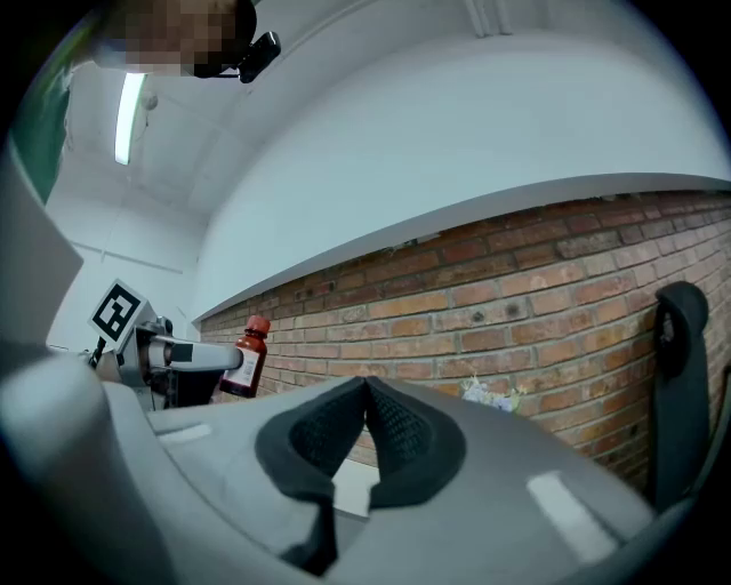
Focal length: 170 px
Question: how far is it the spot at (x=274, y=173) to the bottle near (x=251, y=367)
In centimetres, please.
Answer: Somewhere around 118.2 cm.

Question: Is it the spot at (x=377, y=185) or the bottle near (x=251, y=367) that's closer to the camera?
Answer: That's the bottle near (x=251, y=367).

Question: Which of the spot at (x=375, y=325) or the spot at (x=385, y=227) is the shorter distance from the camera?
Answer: The spot at (x=385, y=227) is closest.

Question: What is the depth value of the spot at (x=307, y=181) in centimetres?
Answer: Around 63.2 cm.

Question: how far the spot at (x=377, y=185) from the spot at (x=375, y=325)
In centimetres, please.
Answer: About 40.1 cm.

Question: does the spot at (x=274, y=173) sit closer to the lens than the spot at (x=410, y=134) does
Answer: No

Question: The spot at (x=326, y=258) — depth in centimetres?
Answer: About 52.8 cm.

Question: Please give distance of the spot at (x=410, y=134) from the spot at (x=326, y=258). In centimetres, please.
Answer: approx 47.2 cm

